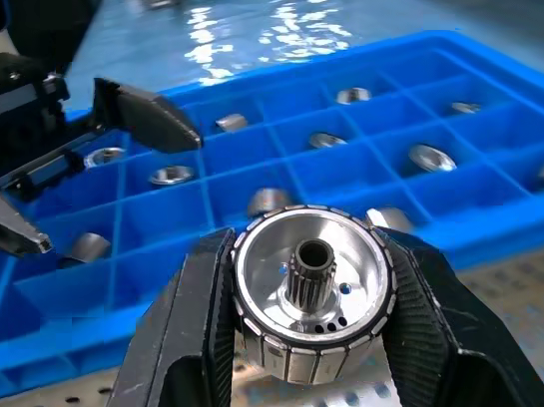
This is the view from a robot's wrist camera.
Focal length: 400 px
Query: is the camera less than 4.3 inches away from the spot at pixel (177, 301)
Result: Yes.
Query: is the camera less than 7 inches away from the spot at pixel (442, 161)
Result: No.
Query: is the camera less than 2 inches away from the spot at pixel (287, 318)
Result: No.
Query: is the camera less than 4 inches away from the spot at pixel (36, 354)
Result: No.
